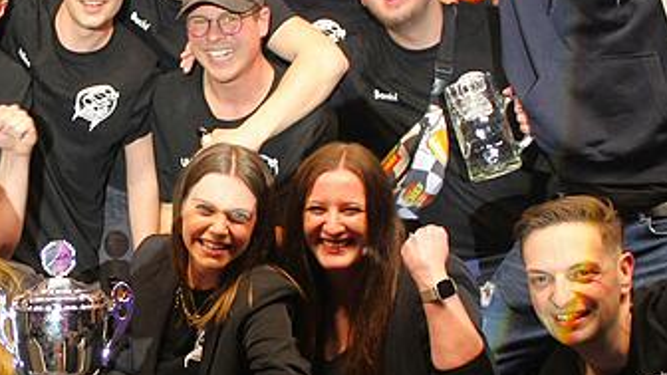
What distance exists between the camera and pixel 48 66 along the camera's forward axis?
5.08 m

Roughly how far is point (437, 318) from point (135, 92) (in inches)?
51.3

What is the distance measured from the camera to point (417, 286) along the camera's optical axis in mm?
4373

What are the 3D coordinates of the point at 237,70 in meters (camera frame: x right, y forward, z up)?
(-0.28, 4.91, 0.35)

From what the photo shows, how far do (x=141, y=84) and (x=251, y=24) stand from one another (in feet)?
1.43

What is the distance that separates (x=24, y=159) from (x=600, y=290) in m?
1.73

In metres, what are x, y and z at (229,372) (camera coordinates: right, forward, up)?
(-0.27, 4.30, -0.48)

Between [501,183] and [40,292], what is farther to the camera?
[501,183]

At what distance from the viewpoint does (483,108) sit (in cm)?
501

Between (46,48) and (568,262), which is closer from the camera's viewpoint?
(568,262)

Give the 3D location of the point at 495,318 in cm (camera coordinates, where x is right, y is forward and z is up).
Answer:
(47, 493, -38)

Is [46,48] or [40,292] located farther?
[46,48]

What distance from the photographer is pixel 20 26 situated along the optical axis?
204 inches

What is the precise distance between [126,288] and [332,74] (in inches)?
36.2

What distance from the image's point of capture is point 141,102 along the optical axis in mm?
5062

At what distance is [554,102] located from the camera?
4807 millimetres

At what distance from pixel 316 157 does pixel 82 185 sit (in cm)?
94

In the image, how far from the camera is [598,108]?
15.6 ft

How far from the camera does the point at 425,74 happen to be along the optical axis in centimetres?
524

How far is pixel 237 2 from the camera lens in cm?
481

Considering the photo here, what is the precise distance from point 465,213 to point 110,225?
110 centimetres
